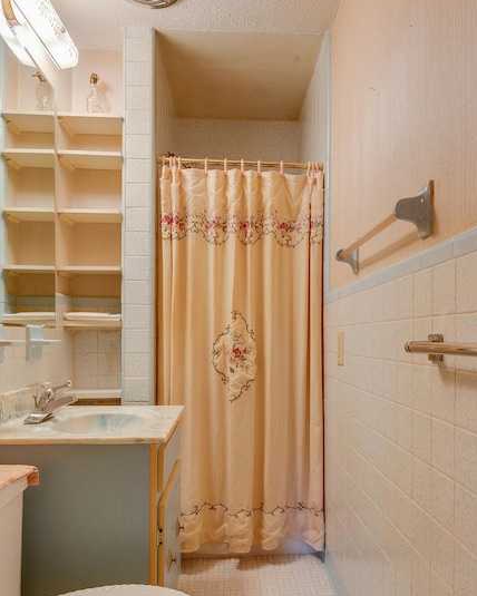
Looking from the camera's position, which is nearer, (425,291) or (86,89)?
(425,291)

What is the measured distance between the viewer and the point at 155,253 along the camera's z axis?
7.26ft

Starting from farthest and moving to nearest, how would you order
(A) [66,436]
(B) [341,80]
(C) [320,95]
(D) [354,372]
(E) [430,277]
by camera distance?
(C) [320,95], (B) [341,80], (D) [354,372], (A) [66,436], (E) [430,277]

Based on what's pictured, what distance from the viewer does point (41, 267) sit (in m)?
1.84

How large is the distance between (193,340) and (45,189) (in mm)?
895

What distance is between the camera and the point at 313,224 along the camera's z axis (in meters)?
2.22

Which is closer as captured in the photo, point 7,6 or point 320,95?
point 7,6

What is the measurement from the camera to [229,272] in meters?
2.21

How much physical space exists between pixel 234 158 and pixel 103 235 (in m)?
1.06

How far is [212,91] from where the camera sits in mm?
2717

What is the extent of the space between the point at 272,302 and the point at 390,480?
45.9 inches

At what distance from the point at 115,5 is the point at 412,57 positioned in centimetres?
152

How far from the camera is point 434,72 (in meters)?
1.02

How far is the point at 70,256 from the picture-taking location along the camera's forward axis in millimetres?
2263

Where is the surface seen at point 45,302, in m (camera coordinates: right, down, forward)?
(-0.77, 0.02, 1.86)

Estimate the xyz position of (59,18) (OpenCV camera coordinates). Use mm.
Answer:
(-739, -1160, 2010)

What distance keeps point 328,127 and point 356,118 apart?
461 mm

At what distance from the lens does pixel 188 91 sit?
274 centimetres

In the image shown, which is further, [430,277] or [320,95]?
[320,95]

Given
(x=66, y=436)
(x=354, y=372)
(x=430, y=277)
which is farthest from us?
(x=354, y=372)

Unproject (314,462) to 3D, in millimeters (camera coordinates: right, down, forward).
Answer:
(375, 807, 2104)

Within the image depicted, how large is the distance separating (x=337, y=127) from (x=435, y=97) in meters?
1.02

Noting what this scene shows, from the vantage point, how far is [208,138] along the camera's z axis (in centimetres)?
295
